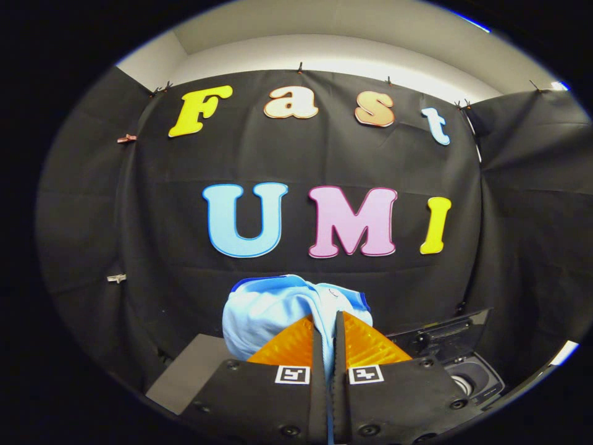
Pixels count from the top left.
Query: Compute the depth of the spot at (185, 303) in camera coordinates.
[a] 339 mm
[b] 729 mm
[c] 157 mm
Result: b
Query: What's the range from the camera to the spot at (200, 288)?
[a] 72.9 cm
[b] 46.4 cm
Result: a
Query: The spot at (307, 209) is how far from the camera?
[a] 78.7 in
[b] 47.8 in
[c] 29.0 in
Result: c
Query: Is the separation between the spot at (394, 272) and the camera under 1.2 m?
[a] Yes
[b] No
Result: a
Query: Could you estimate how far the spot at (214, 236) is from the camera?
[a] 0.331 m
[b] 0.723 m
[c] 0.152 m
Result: b
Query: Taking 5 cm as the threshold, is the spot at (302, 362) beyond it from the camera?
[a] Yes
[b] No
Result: a
